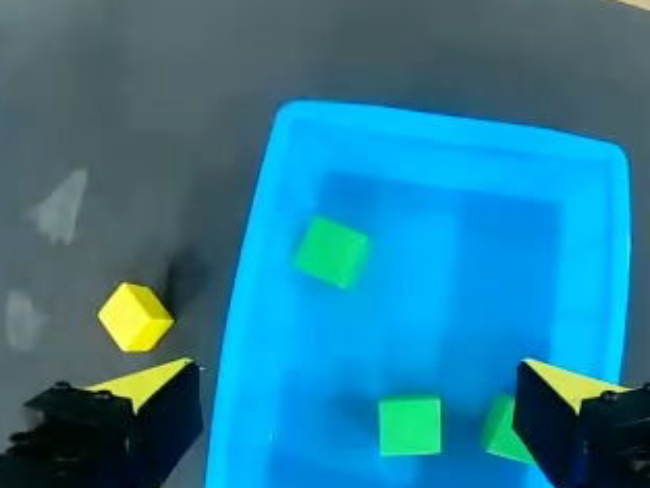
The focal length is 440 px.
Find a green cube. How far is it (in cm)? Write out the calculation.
Position in the image: (333, 250)
Opposite edges: (304, 240), (363, 266)
Apparent size = sqrt((363 - 304)^2 + (266 - 240)^2) = 64 px
True size ≈ 3.3 cm
Distance = focal length * true size / apparent size = 440 * 3.3 / 64 = 22.7 cm
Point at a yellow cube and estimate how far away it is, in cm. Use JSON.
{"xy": [136, 316], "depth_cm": 22.5}
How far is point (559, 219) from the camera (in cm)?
24.3
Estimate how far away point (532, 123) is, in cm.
26.6
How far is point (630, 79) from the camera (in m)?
0.268
